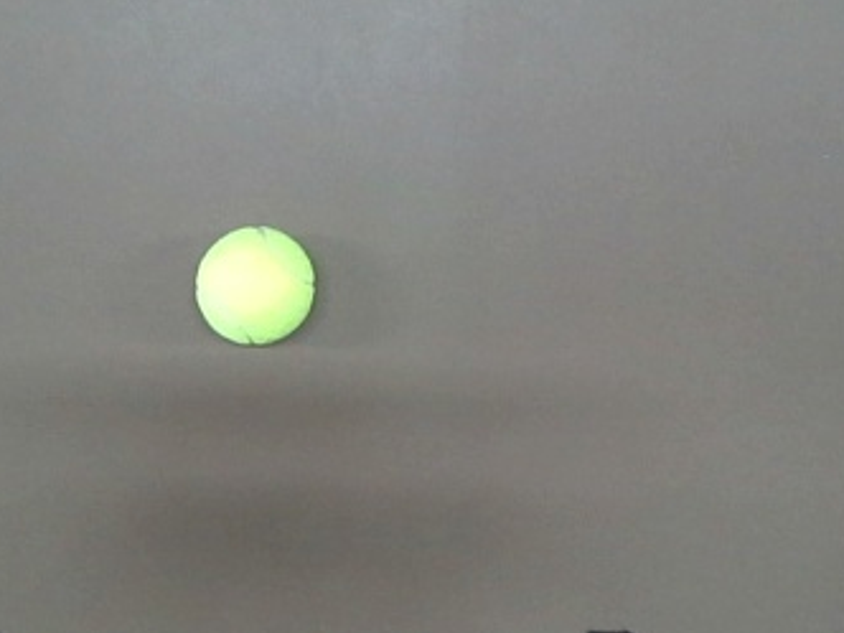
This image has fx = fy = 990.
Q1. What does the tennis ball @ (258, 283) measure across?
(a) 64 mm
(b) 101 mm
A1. (a)

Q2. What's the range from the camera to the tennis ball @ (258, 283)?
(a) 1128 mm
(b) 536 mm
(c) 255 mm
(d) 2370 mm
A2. (b)

